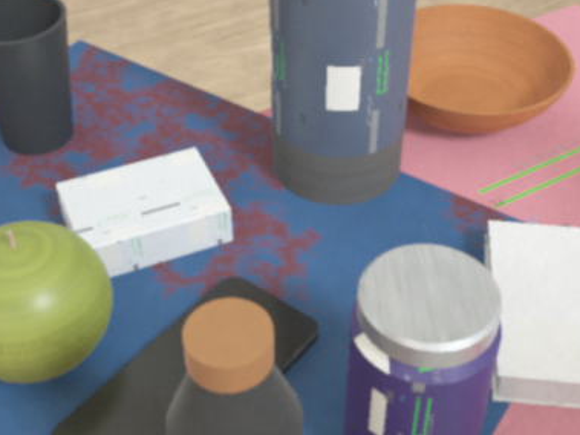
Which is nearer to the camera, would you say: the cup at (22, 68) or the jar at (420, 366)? jar
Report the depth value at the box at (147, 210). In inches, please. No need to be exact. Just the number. 21
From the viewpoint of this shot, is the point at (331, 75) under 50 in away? Yes
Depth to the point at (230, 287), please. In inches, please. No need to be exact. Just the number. 21
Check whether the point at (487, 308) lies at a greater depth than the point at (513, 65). No
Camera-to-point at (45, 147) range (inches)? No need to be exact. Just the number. 25
